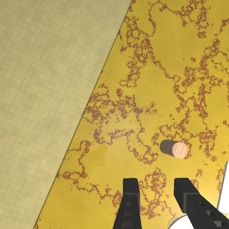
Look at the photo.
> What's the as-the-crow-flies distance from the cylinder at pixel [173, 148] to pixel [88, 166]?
They're about 15 cm apart.
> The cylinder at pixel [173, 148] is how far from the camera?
29 cm, roughly.
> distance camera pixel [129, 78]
35 cm, roughly.
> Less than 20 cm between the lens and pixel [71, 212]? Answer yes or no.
No.
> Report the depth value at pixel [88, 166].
The depth is 33 cm.
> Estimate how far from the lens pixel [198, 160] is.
It's about 35 cm away.
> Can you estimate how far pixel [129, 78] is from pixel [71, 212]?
Straight line: 26 cm.
